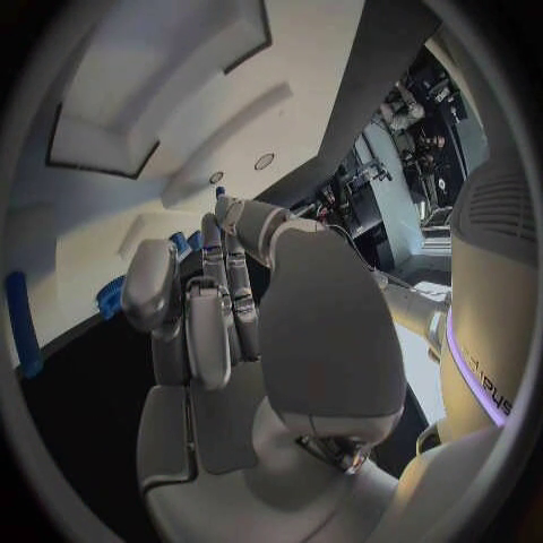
**Question:** need distance the spot at pixel column 321, row 130 to the spot at pixel column 162, row 209
[mm]
**Answer:** 177mm

**Question:** distance from camera to the spot at pixel column 338, row 140? [mm]
**Answer:** 202mm

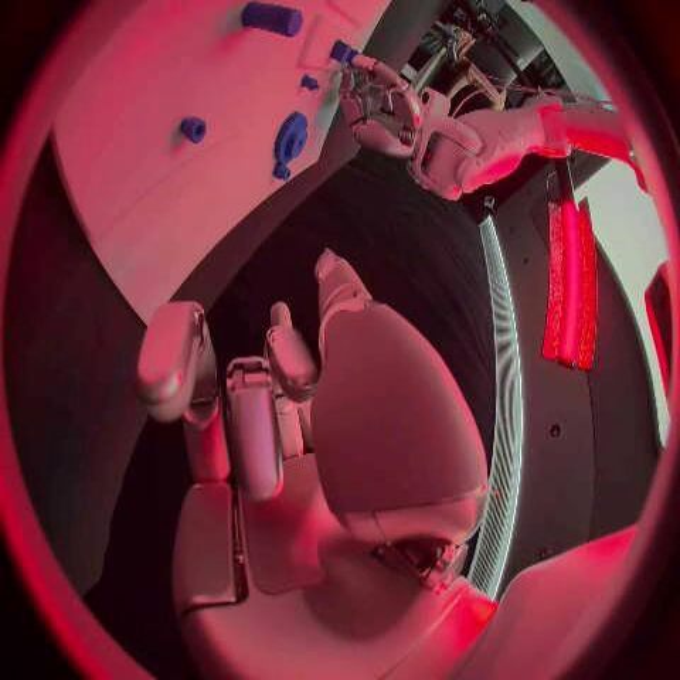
**Question:** need distance the spot at pixel column 486, row 403 to the spot at pixel column 208, row 213
[mm]
**Answer:** 1779mm

**Question:** distance from camera to the spot at pixel column 473, row 288? [mm]
**Answer:** 1519mm

